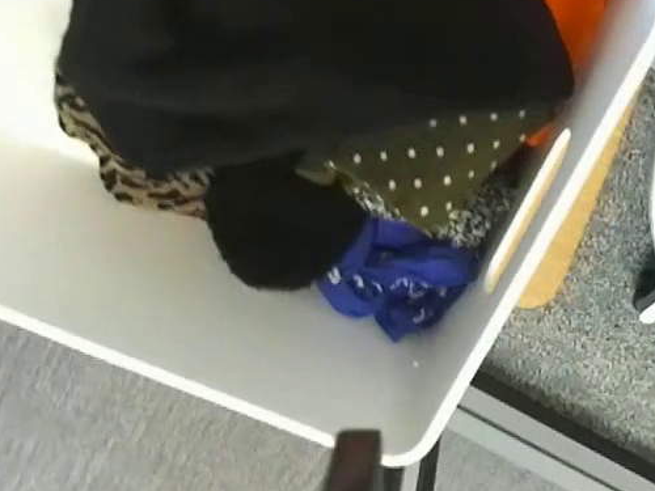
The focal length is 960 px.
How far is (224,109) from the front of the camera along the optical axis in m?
0.50

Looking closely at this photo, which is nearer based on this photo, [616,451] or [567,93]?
[567,93]

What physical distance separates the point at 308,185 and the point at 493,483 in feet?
4.19

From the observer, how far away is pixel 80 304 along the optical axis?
542 millimetres

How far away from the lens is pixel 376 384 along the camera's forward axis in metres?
0.57

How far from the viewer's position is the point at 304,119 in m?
0.49

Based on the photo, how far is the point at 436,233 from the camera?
0.54 meters

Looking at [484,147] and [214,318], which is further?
[214,318]

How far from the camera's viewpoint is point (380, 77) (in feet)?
1.51

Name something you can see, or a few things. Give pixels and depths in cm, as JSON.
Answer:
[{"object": "black cloth", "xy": [313, 12], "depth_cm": 46.5}, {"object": "blue cloth", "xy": [405, 280], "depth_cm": 58.8}]

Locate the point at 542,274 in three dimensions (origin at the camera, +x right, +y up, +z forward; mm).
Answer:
(143, -19, 626)

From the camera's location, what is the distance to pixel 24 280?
21.34 inches

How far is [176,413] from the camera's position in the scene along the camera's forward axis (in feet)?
5.84

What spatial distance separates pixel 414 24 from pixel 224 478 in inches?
59.50

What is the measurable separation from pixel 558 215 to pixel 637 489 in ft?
4.00

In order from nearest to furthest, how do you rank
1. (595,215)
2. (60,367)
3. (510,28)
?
(510,28), (595,215), (60,367)

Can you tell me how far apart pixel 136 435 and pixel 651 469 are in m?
0.94

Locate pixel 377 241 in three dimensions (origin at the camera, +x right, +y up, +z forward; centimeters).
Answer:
(3.1, 0.2, 57.8)
